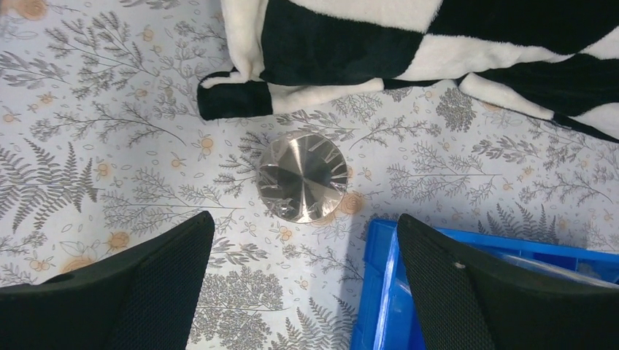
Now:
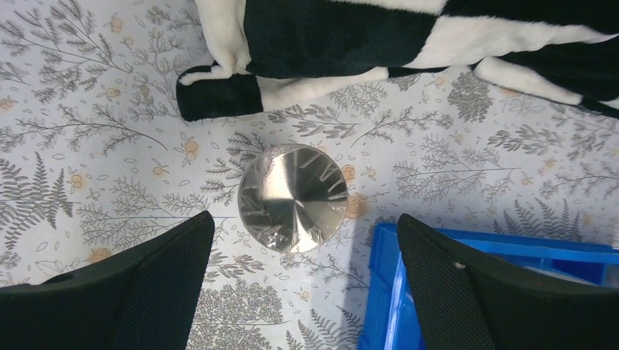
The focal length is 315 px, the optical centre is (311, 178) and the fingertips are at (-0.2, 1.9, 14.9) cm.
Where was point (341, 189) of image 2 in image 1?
[342, 170]
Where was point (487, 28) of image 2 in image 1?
[465, 45]
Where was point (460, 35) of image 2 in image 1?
[443, 51]
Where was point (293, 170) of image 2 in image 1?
[304, 152]
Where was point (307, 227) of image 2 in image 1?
[312, 202]
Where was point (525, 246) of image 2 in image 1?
[502, 238]
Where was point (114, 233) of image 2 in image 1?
[132, 218]
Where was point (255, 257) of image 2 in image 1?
[260, 246]
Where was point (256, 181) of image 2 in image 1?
[272, 160]
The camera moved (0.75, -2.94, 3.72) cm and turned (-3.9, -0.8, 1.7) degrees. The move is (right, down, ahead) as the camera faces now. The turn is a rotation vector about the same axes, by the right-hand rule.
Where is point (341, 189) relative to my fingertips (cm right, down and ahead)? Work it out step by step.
Same point in image 1: (342, 170)
Lens distortion: small
With the camera's turn undone = (342, 170) rotated by (3.9, 0.8, -1.7) degrees = (346, 147)
Parallax in y = 147 - 189 = -42 px
Pixels from centre = 147 - 178 = -31 px
Depth = (focal length * move down - pixels from centre * move ahead) / parallax = (315 * (-2.94) - (-31) * 3.72) / (-42) = (-926.1 - (-115.32)) / (-42) = -810.78 / (-42) = 19.3 cm
Right of the camera = (x - centre x) * depth / focal length = (341 - 311) * 19.3 / 315 = 1.8 cm
Down from the camera = (y - centre y) * depth / focal length = (189 - 178) * 19.3 / 315 = 0.7 cm
Offset = (right, down, depth) - fingertips = (1.8, 0.7, 19.3) - (-0.2, 1.9, 14.9) = (2.0, -1.2, 4.4) cm
If I closed now, would that point be between the fingertips? no
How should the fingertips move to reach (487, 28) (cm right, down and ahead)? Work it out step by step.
Same point in image 1: (465, 45)
Lens distortion: small
With the camera's turn undone = (465, 45) rotated by (3.9, 0.8, -1.7) degrees = (471, 13)
Parallax in x = 471 - 487 = -16 px
Pixels from centre = 471 - 311 = 160 px
Depth = (focal length * move right - pixels from centre * move ahead) / parallax = (315 * 0.75 - 160 * 3.72) / (-16) = (236.25 - 595.2) / (-16) = -358.95 / (-16) = 22.4 cm
Right of the camera: about 12.8 cm
Down from the camera: about -10.9 cm
Offset = (right, down, depth) - fingertips = (12.8, -10.9, 22.4) - (-0.2, 1.9, 14.9) = (13.0, -12.8, 7.5) cm
If I closed now, would that point be between the fingertips? no
